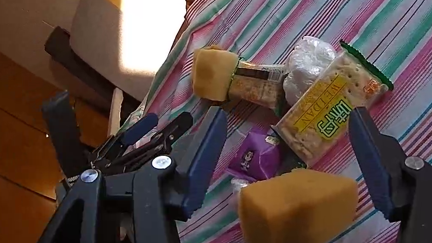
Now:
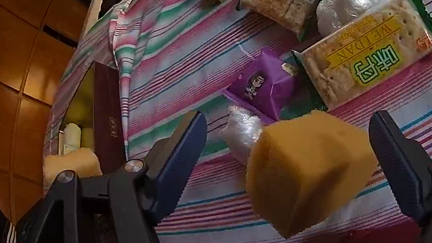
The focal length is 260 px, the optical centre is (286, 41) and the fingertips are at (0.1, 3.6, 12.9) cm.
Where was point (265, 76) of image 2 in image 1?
[254, 151]
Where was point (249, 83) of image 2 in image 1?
[242, 159]
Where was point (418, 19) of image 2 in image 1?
[361, 69]
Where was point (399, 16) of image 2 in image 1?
[343, 73]
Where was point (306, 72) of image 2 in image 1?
[283, 140]
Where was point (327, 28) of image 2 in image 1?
[293, 100]
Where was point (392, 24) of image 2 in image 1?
[339, 82]
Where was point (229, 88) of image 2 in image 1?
[230, 166]
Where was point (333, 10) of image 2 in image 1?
[293, 84]
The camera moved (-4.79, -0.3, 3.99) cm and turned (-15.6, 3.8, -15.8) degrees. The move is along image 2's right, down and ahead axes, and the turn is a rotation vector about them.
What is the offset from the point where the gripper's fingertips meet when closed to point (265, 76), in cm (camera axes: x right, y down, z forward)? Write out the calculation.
Same point in image 1: (254, 151)
Lens distortion: too large to triangulate
Depth by eye ~ 20.3 cm
Right of the camera = (x - centre x) * depth / focal length = (265 - 286) * 20.3 / 260 = -1.6 cm
Down from the camera = (y - centre y) * depth / focal length = (76 - 41) * 20.3 / 260 = 2.7 cm
From the fingertips = (right, down, depth) - fingertips = (-1.6, 2.7, 20.3) - (0.1, 3.6, 12.9) = (-1.7, -0.9, 7.4) cm
If I closed now, would that point be between the fingertips? no
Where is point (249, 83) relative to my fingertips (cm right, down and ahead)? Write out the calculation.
Same point in image 1: (242, 159)
Lens distortion: too large to triangulate
Depth by eye ~ 20.4 cm
Right of the camera = (x - centre x) * depth / focal length = (249 - 286) * 20.4 / 260 = -2.9 cm
Down from the camera = (y - centre y) * depth / focal length = (83 - 41) * 20.4 / 260 = 3.3 cm
From the fingertips = (right, down, depth) - fingertips = (-2.9, 3.3, 20.4) - (0.1, 3.6, 12.9) = (-3.0, -0.3, 7.5) cm
If I closed now, would that point be between the fingertips? no
